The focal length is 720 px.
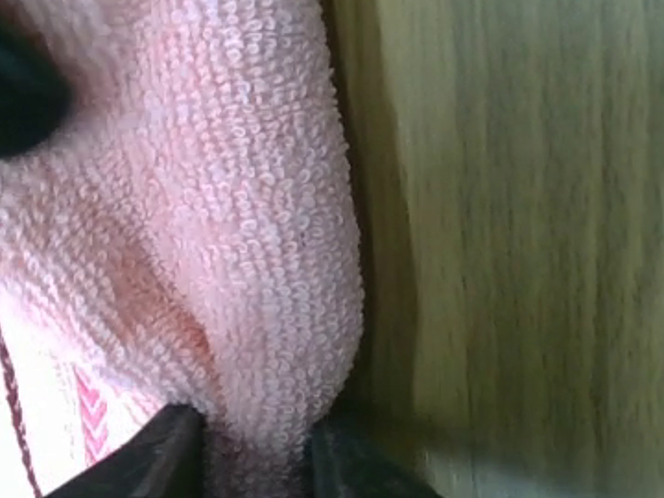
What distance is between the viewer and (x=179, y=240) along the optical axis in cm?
12.2

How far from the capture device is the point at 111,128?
12.0 cm

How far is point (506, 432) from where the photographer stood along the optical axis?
133mm

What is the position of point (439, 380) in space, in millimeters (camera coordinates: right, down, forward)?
(20, 25, 137)

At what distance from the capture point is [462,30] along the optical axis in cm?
11.7

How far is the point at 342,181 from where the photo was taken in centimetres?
12.2

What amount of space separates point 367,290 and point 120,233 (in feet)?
0.154

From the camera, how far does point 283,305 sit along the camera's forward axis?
119 mm

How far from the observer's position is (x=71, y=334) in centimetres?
12.5

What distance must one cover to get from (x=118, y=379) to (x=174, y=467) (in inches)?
1.47

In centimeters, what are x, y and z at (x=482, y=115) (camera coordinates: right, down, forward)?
(2.4, -2.1, 11.9)

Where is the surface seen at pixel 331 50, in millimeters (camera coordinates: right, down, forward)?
(0, -34, 128)

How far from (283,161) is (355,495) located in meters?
0.054

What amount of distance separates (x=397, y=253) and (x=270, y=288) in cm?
2.7

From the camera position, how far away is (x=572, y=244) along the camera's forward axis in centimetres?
11.8

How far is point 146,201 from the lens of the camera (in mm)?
122

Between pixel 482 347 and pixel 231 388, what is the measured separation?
4.6cm

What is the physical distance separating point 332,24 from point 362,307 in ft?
0.168
